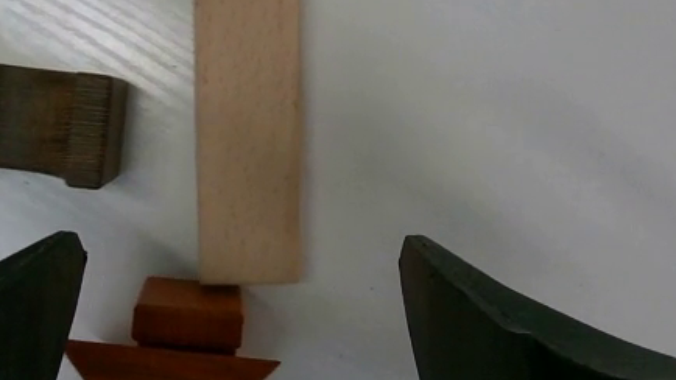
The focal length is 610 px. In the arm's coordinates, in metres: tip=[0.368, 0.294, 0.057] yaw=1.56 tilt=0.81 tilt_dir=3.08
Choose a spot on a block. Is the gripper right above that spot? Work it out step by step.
Block: at (246, 11)
Going straight down, the gripper lands at: (238, 231)
Gap right in the picture ≈ 0.002 m
Gap up in the picture ≈ 0.062 m
Picture right, in the arm's axes = (cos(yaw), sin(yaw)) = (cos(1.56), sin(1.56)) = (0.011, 1.000)
Picture up, in the arm's axes = (-sin(yaw), cos(yaw)) = (-1.000, 0.011)
Move = gap right * picture right + gap up * picture up = 0.002 * (0.011, 1.000) + 0.062 * (-1.000, 0.011) = (-0.062, 0.003) m
New position = tip + move = (0.368, 0.294) + (-0.062, 0.003) = (0.306, 0.297) m
Distance to move = sqrt((-0.062)^2 + 0.003^2) = 0.062 m
Lined up (within 0.02 m)? 0.062 >= 0.02, so no
